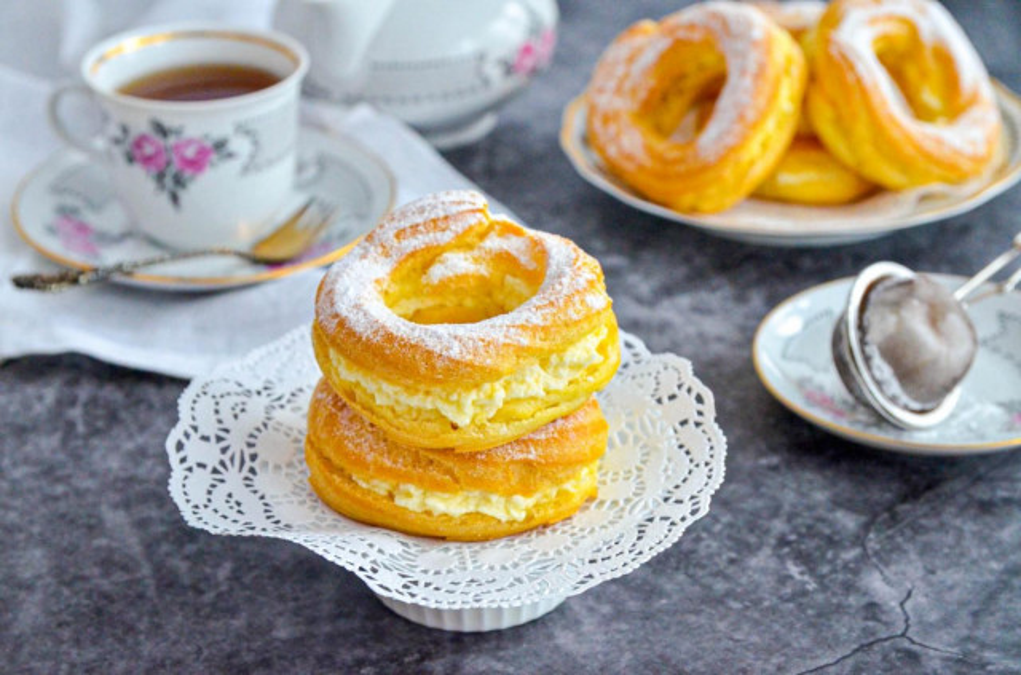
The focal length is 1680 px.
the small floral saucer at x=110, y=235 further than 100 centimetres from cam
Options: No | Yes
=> No
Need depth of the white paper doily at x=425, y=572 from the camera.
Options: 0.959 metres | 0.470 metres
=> 0.470 metres
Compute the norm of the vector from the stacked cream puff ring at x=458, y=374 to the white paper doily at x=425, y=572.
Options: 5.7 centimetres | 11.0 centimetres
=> 5.7 centimetres
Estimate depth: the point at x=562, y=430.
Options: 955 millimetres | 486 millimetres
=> 486 millimetres
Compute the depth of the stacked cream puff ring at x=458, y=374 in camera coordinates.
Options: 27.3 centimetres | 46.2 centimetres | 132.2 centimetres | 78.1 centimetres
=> 46.2 centimetres
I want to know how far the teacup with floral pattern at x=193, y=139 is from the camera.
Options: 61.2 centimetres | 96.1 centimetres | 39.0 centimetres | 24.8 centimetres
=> 61.2 centimetres
